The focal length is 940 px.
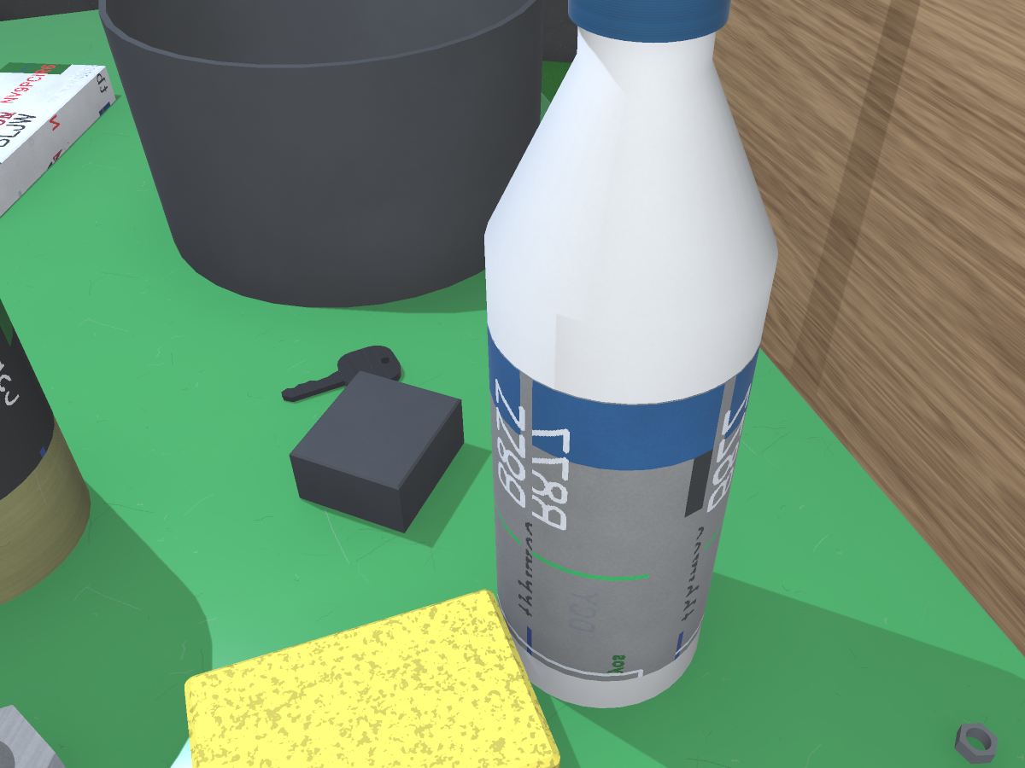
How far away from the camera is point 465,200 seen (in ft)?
1.376

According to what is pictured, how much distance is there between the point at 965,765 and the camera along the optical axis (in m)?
0.265

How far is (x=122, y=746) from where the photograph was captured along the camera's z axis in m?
0.272

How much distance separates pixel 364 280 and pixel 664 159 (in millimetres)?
265

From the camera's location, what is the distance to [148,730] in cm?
27.6

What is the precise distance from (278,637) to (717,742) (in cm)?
13.9

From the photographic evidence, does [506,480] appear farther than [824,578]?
No

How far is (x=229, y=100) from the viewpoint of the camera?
0.366 meters

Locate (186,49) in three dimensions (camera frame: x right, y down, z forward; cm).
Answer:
(-17.1, -17.5, 49.1)

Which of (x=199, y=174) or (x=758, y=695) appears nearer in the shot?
(x=758, y=695)

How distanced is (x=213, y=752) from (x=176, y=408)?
176 millimetres

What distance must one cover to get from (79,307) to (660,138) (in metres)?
0.346

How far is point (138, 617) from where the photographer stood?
12.04 inches

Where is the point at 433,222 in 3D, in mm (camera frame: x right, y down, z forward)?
(-35, -72, 415)

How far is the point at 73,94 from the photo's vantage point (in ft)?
1.820

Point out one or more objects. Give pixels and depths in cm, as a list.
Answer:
- key (347, 369): 39.3 cm
- bottle (622, 352): 18.9 cm

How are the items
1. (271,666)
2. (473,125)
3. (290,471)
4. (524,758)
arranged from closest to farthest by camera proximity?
(524,758), (271,666), (290,471), (473,125)

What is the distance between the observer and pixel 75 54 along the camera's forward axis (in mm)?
661
